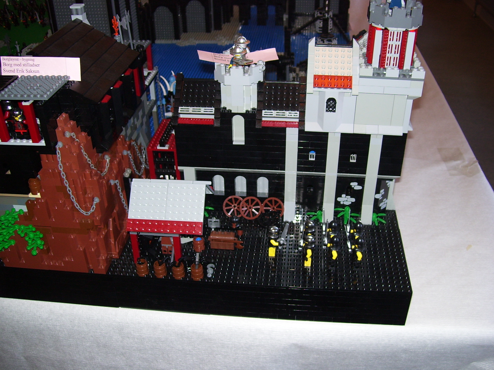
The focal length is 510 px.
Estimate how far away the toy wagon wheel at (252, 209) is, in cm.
75.6
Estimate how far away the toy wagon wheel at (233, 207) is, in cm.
75.9
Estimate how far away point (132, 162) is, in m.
0.745
